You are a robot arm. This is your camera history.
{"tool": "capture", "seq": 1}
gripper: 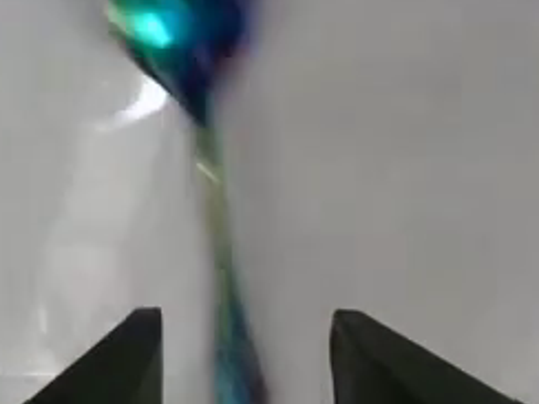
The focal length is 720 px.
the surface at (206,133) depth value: 13.1 cm
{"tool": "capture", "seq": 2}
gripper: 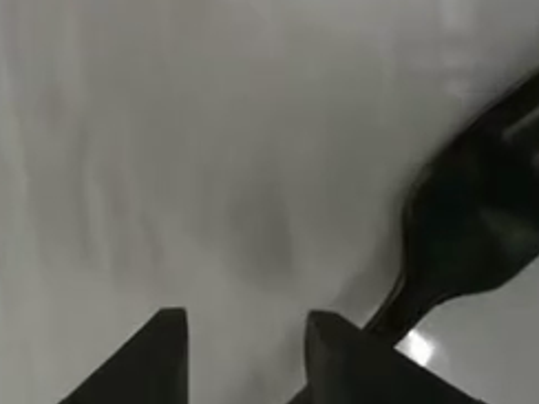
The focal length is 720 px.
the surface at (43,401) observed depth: 12.0 cm
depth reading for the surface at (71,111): 10.3 cm
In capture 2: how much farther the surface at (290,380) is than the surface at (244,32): 2.2 cm
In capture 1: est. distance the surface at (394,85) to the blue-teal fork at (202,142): 3.6 cm
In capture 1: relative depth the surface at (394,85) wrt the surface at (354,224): -2.6 cm
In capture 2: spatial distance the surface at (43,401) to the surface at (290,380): 4.3 cm
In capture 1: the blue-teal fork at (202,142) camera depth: 13.2 cm
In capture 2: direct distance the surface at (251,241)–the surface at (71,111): 3.4 cm
